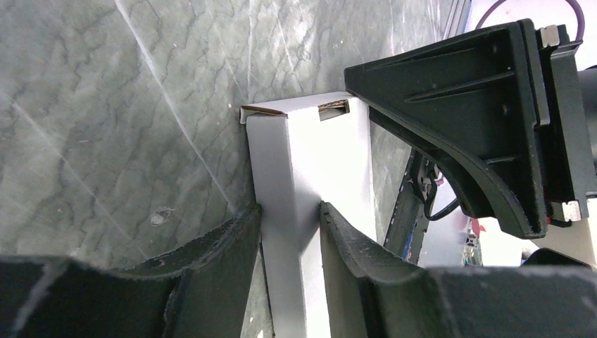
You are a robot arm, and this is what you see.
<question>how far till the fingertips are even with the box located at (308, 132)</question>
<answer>1.8 cm.</answer>
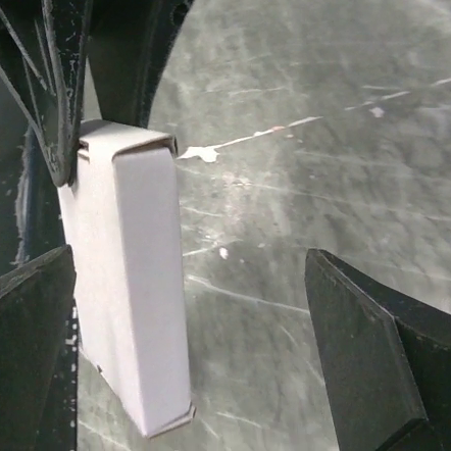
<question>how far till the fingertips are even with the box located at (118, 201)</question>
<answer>2.2 cm.</answer>
